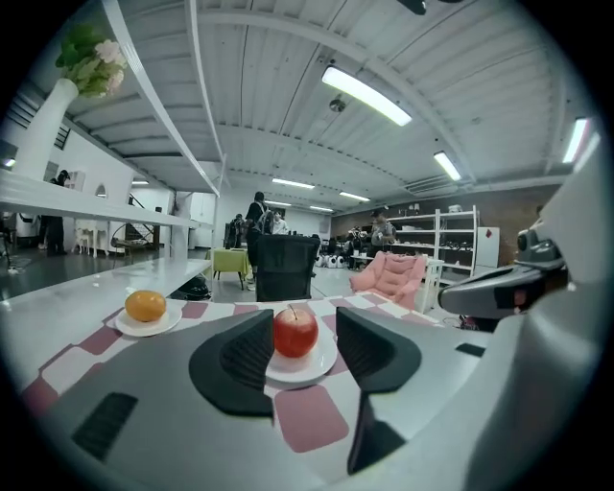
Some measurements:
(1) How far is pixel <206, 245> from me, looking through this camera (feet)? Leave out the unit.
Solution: 13.7
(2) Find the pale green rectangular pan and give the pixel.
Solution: Can't see any pale green rectangular pan.
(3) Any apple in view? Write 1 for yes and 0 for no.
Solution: 1
